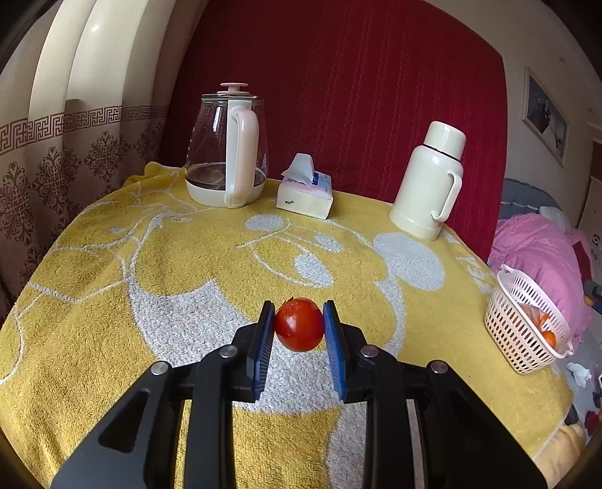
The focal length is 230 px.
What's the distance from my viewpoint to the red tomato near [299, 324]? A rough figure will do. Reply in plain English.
Approximately 0.11m.
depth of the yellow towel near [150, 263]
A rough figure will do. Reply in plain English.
The depth is 0.21m.
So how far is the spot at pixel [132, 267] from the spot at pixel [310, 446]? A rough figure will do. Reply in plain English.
Roughly 0.23m in a straight line.
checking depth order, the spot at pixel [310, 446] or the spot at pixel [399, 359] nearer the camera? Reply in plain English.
Going with the spot at pixel [310, 446].
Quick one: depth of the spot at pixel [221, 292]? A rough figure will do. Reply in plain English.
Roughly 0.21m.
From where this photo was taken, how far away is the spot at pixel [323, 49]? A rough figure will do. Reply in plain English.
It's roughly 0.71m from the lens.
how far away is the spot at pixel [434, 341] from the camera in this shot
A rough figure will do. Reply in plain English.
0.21m or so.
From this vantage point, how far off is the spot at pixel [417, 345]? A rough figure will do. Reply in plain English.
About 0.20m.
